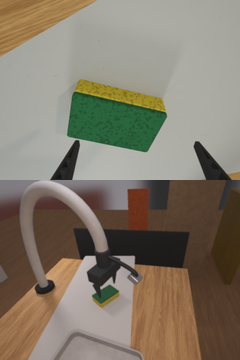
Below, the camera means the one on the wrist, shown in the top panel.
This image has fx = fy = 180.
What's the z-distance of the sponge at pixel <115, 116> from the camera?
18.8 centimetres
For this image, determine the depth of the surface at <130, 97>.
19.2 centimetres
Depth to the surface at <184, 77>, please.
19.4 centimetres
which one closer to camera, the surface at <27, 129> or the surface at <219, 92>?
the surface at <219, 92>
